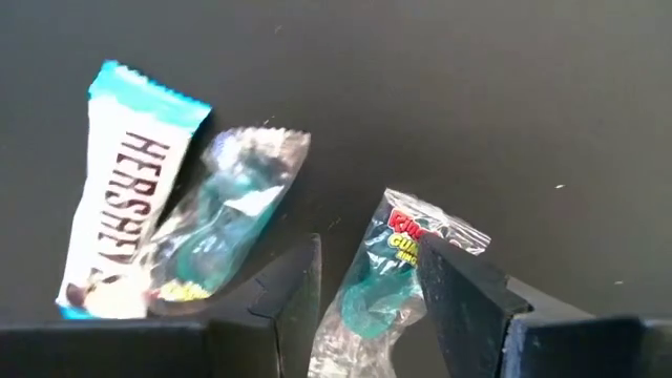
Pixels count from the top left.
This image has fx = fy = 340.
Depth estimate for the point at (592, 147), please. Answer in cm. A rough figure will do.
11

Give the depth of the point at (447, 292) relative to the camera. Answer in cm. A rough figure will do.
8

I want to know how far the white-and-blue bar at (127, 231) is from the point at (248, 91). Answer in cm. A rough figure will do.
6

Does the white-and-blue bar at (127, 231) sit beyond the 5 cm mark from the camera?
yes

Depth reading at the point at (172, 93) in cm? A rough figure will do.
11

